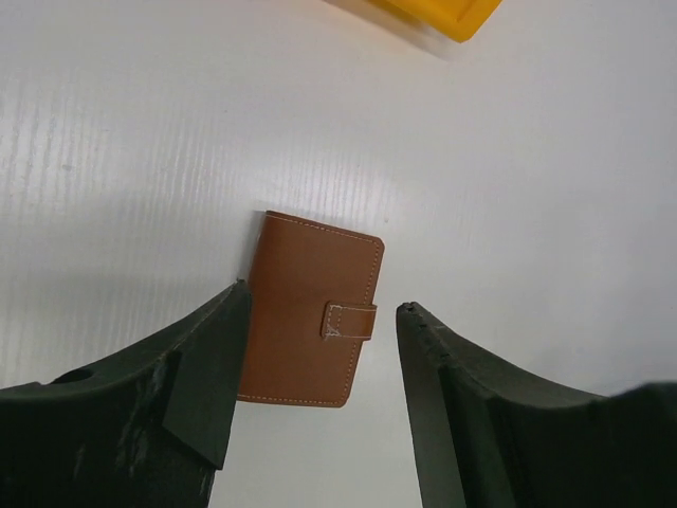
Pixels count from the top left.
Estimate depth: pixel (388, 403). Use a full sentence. The depth of pixel (388, 403) is 29.3 cm.
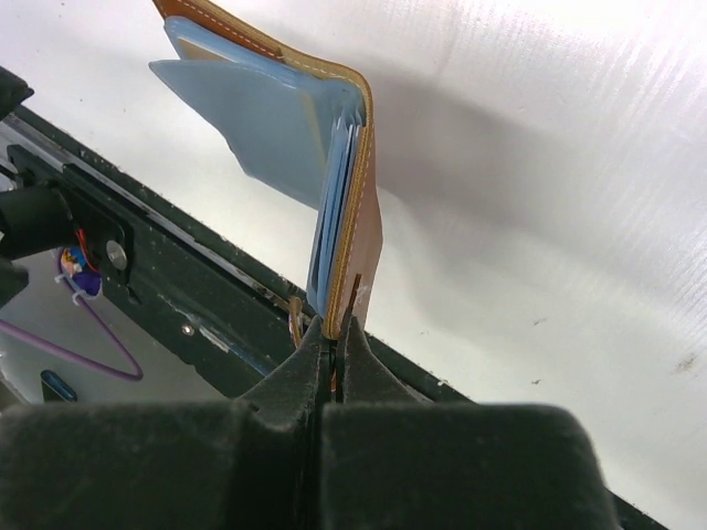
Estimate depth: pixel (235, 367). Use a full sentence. The depth of pixel (235, 367) is 37.2 cm.
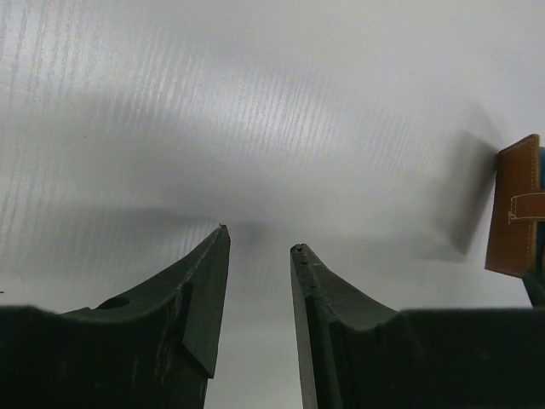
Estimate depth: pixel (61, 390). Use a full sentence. The depth of pixel (61, 390) is 3.8 cm.
